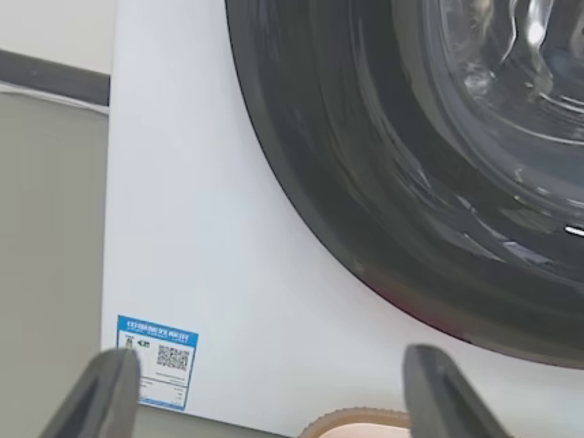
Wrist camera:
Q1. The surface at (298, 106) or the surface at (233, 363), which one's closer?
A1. surface at (298, 106)

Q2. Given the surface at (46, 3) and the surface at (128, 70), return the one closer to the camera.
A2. surface at (128, 70)

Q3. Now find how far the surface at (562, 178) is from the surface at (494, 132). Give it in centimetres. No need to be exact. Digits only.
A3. 6

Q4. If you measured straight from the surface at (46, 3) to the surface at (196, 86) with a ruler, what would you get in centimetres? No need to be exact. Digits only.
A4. 69

